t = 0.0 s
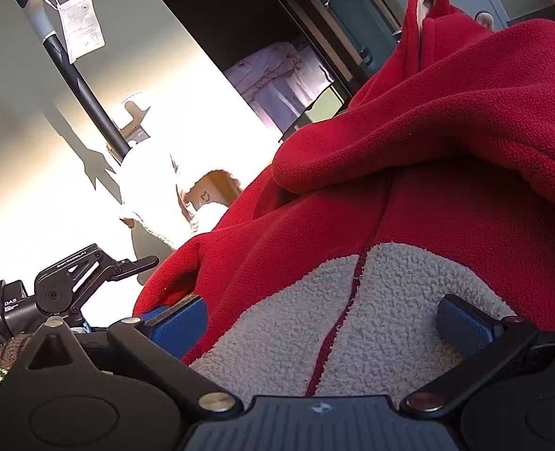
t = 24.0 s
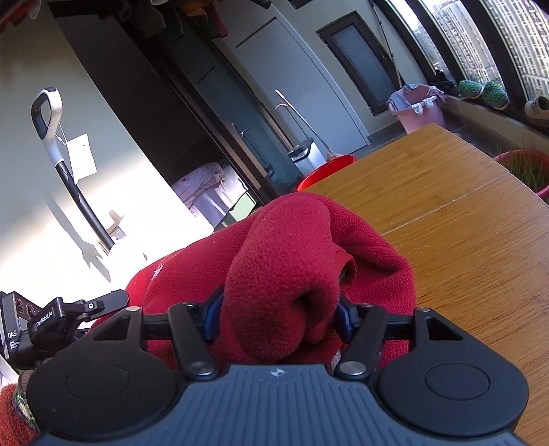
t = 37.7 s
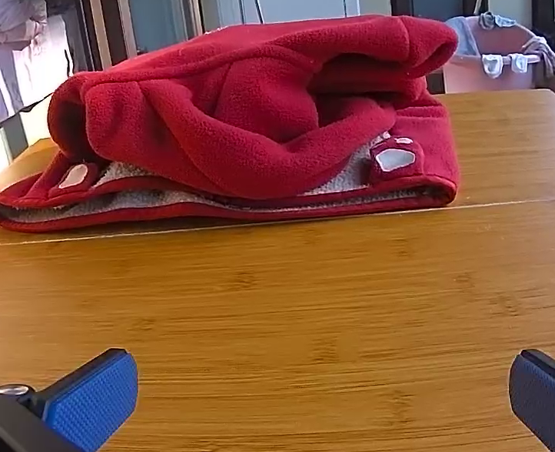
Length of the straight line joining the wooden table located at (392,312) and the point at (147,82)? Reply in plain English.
That's roughly 0.233 meters.
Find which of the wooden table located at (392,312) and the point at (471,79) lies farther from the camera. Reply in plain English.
The point at (471,79), by depth.
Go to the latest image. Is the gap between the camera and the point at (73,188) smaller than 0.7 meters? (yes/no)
yes
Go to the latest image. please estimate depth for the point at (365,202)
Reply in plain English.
The camera is 0.374 meters from the point at (365,202).
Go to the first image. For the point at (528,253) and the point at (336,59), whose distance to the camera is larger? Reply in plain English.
The more distant is the point at (336,59).
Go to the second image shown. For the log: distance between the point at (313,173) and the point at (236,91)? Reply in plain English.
Looks like 1.454 meters.
